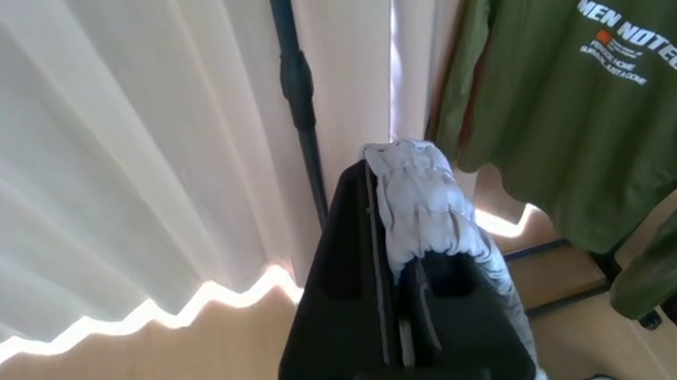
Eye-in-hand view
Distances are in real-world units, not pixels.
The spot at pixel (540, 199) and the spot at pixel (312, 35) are twenty inches apart.
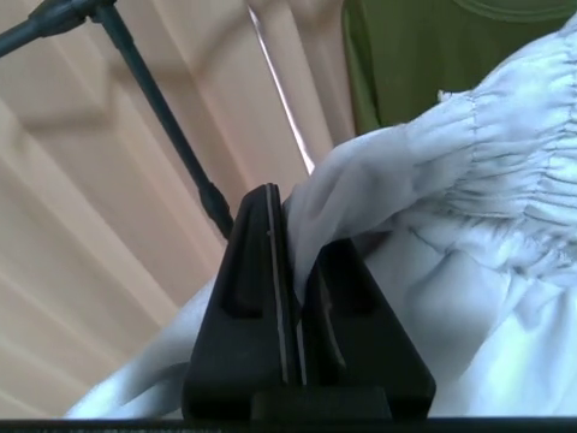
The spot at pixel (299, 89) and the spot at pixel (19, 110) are seventeen inches apart.
